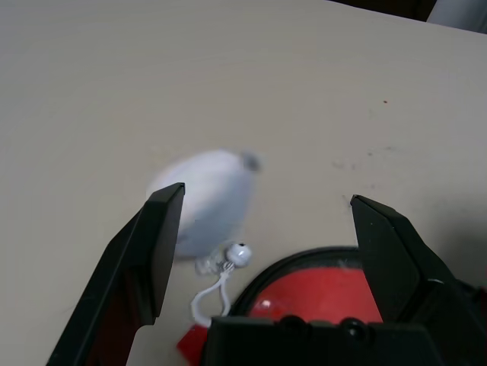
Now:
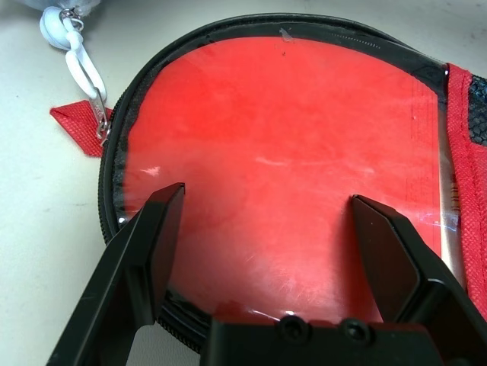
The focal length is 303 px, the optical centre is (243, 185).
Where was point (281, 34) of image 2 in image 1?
[341, 265]
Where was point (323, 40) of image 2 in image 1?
hidden
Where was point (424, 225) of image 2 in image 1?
out of view
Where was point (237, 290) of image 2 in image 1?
out of view
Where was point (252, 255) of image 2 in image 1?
out of view
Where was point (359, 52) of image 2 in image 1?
hidden
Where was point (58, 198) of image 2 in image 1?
out of view
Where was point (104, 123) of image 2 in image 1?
hidden
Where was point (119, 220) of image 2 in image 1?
out of view
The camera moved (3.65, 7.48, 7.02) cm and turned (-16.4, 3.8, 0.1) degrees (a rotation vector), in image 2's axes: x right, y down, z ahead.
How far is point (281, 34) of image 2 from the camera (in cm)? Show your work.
In image 1: (341, 265)
Lens distortion: small
Without the rotation = (341, 265) rotated by (16.4, -3.8, -0.1) degrees = (316, 176)
Disparity in y = 176 - 34 = 142 px
Pixels from centre = 176 - 185 = -9 px
Depth = (focal length * move down - pixels from centre * move ahead) / disparity = (303 * 7.48 - (-9) * 7.02) / 142 = (2266.44 - (-63.18)) / 142 = 2329.62 / 142 = 16.4 cm
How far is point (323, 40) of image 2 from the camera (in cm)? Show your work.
In image 1: hidden, so can't triangulate
Depth: about 16.3 cm
